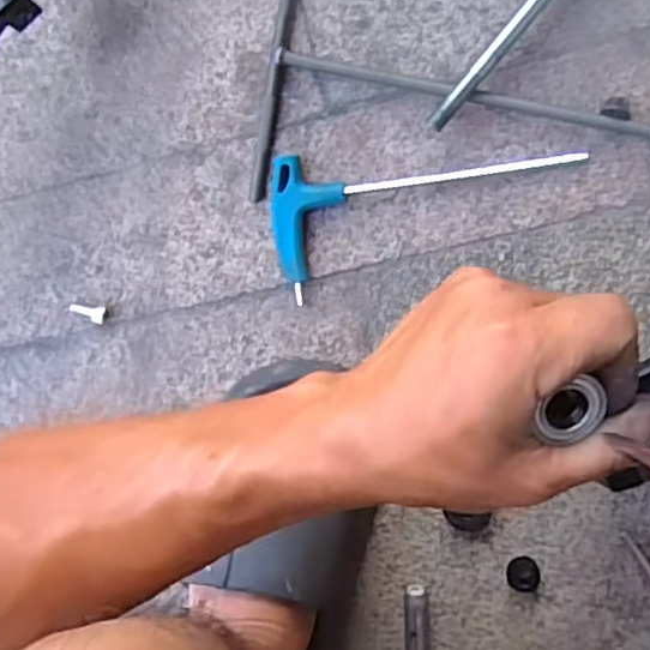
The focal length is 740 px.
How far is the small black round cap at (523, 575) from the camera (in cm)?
48.4
